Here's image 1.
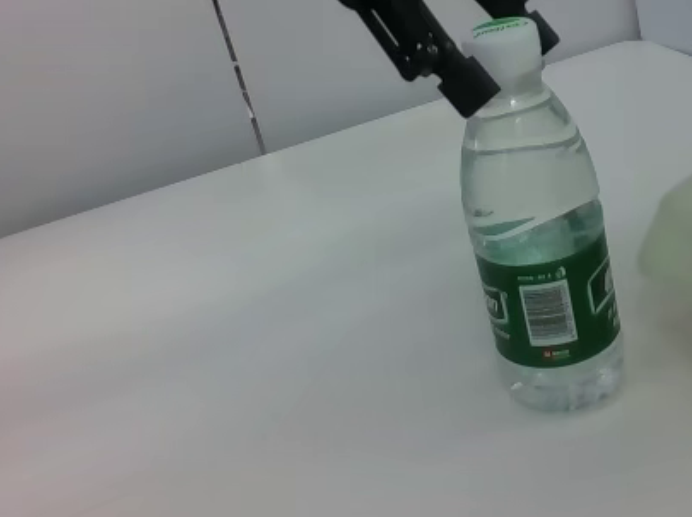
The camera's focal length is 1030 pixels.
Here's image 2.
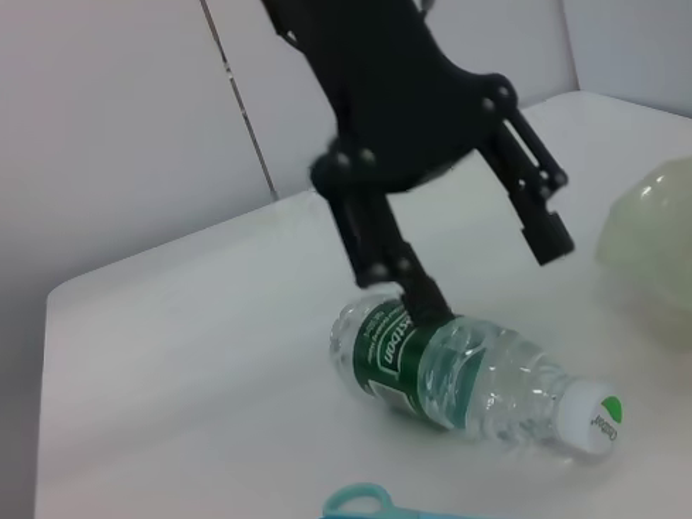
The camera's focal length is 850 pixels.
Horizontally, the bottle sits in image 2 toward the right.
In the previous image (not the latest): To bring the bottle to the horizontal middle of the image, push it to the left.
